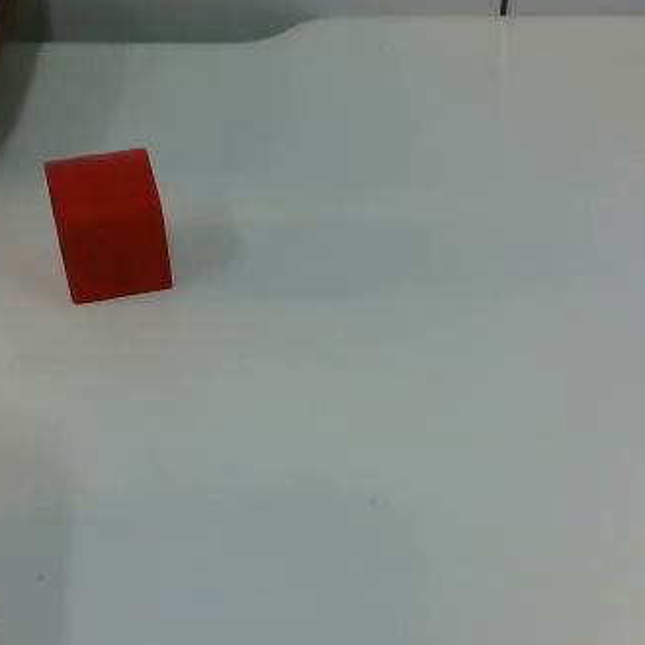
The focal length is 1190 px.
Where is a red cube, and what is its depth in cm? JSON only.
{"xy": [108, 225], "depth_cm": 53.3}
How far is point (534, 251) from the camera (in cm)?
57.7
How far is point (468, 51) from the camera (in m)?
0.69
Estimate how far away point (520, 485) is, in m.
0.48
